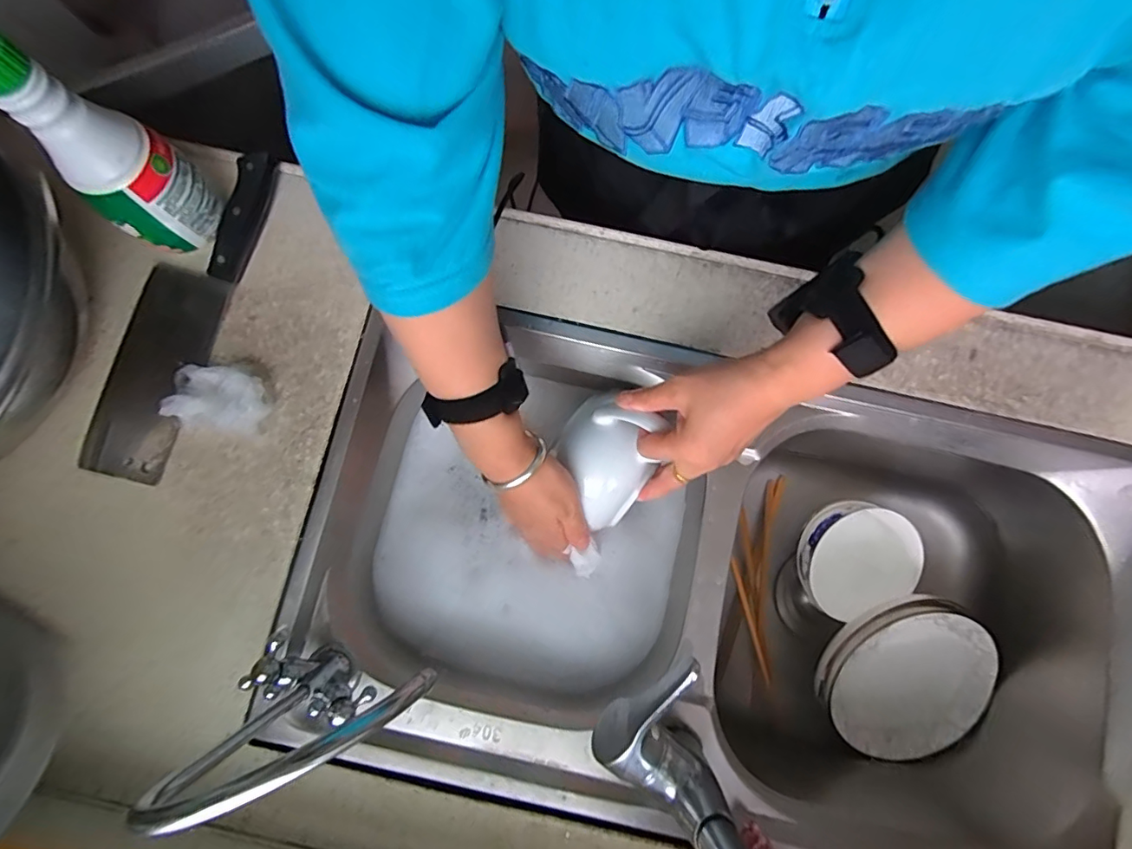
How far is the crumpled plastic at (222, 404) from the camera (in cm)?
41.9
